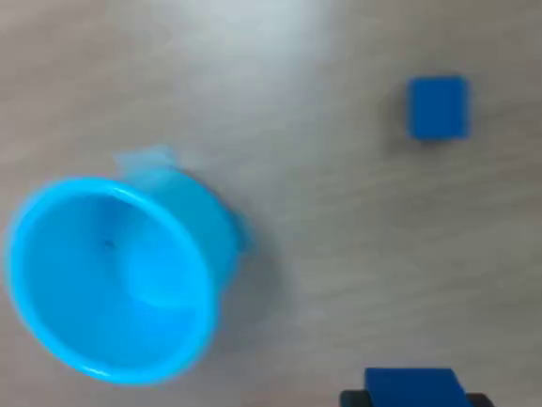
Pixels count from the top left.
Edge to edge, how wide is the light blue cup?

about 0.10 m

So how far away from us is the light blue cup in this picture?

about 0.34 m

